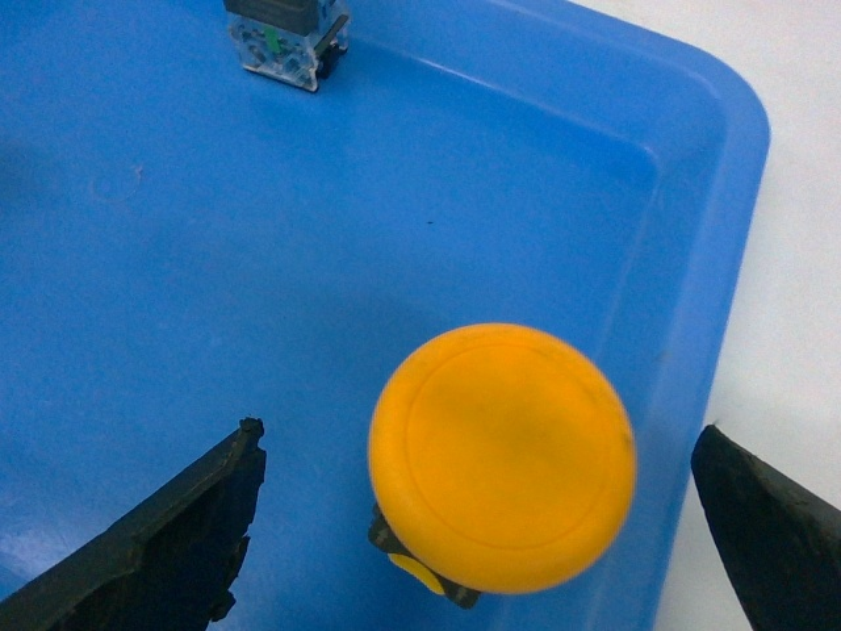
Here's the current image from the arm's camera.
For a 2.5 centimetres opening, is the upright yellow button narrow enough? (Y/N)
N
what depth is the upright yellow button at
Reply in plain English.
Somewhere near 7.3 centimetres.
